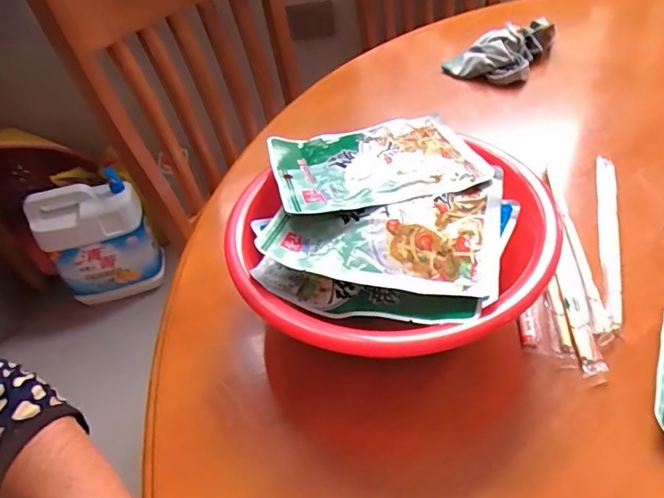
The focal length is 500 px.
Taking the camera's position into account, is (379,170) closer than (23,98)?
Yes

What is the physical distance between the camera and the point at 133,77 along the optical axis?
0.774m

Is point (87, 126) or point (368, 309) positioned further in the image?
point (87, 126)

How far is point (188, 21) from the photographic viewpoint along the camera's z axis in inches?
33.59

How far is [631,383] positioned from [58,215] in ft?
4.235

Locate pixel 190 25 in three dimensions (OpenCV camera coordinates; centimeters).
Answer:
(-24.6, -38.8, 86.3)

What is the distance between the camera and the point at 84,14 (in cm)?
73.0

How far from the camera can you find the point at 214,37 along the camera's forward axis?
0.914m

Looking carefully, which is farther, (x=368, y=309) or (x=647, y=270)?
(x=647, y=270)

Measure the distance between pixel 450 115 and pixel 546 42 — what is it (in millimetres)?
225

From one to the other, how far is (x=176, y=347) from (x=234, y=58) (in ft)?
2.518

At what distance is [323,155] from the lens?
0.396m

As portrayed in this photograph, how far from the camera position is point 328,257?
12.83 inches

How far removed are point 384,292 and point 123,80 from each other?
65.4 cm

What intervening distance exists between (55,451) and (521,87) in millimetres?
606

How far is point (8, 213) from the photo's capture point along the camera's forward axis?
133.0 cm

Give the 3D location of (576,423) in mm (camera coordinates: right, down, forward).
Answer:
(152, 109, 309)

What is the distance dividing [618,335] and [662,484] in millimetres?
100

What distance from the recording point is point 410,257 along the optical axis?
1.032 ft

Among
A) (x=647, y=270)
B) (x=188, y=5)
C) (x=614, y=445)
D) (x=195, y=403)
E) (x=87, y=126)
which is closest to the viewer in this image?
(x=614, y=445)

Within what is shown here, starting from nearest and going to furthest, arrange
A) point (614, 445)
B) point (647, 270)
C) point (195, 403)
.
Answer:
point (614, 445) < point (195, 403) < point (647, 270)

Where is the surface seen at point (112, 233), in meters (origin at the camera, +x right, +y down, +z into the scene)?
(-0.556, -0.040, 1.263)

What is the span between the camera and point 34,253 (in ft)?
4.603
